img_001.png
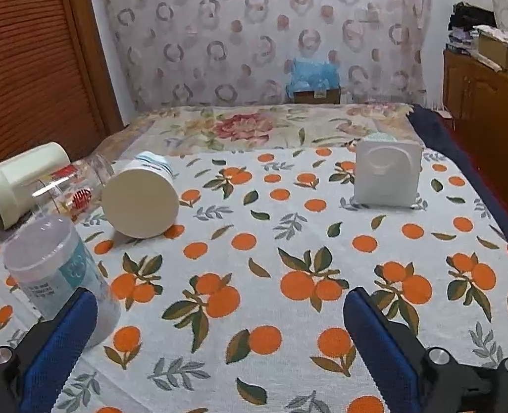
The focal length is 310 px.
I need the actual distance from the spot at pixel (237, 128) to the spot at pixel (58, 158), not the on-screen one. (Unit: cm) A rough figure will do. about 95 centimetres
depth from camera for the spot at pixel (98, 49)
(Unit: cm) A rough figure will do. about 183 centimetres
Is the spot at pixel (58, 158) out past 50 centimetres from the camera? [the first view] no
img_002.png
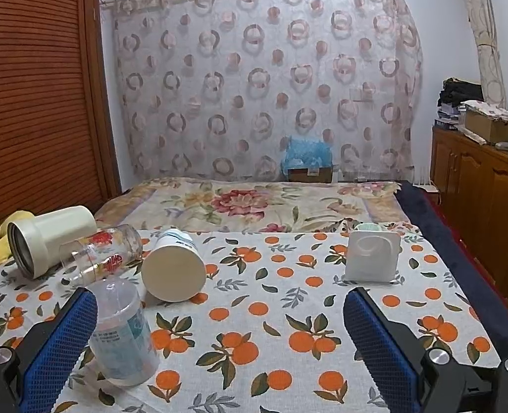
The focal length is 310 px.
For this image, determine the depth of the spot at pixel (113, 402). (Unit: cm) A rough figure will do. about 19 centimetres
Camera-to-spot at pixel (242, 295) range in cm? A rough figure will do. about 34 centimetres
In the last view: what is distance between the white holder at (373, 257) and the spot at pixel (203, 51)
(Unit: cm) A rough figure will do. about 212 centimetres
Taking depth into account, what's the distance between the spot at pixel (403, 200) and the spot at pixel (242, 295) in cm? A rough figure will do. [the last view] about 118 centimetres
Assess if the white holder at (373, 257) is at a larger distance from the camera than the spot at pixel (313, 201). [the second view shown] no
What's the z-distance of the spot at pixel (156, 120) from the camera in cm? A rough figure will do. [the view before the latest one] about 137 centimetres
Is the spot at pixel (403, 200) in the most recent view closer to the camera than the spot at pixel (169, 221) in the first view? no
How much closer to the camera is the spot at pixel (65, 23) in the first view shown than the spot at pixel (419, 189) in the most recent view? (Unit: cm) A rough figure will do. 40 centimetres
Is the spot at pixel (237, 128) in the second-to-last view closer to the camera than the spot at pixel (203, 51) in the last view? yes
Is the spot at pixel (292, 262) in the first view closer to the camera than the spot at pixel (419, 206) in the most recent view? yes
